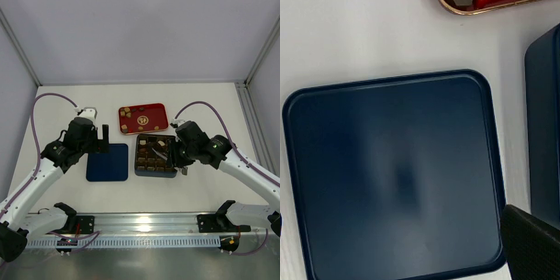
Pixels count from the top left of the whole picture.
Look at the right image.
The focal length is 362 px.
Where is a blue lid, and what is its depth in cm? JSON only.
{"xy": [393, 183], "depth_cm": 32.5}
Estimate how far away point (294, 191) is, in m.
0.316
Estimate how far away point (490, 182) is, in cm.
33.3
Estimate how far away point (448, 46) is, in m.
0.326
